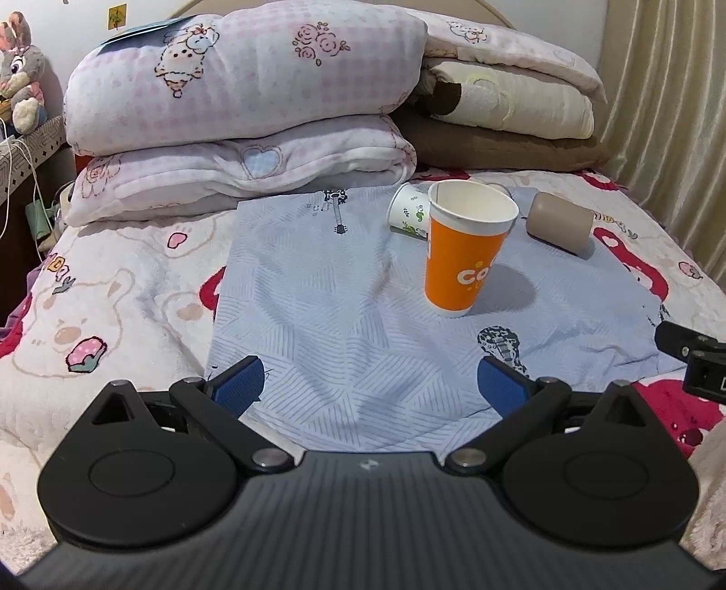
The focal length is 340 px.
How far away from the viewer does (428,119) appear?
670 millimetres

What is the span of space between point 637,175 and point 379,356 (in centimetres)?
132.2

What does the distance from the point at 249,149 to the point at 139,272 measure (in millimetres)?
267

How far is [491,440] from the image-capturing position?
0.065 m

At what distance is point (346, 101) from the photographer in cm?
48.7

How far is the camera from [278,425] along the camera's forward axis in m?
0.265

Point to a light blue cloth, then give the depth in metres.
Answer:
(344, 327), 0.350 metres

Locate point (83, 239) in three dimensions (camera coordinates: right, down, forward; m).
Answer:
(-0.503, -0.075, 0.440)

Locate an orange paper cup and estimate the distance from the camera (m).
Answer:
[464,253], 0.306 m

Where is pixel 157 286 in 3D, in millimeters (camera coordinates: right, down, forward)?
(-269, 7, 376)

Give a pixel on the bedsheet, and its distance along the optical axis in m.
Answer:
[113, 282], 0.354 m

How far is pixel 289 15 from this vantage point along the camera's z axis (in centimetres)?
39.5

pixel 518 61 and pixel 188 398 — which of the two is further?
pixel 518 61

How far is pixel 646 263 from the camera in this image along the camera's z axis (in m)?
0.524

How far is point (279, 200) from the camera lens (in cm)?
53.0

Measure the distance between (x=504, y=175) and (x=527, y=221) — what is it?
273 millimetres

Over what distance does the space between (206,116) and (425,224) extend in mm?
363

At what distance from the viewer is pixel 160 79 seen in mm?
359

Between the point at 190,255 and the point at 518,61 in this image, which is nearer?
the point at 190,255

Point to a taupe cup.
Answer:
(560,223)

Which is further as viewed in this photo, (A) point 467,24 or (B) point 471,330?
(A) point 467,24

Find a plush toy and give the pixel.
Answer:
(20, 86)
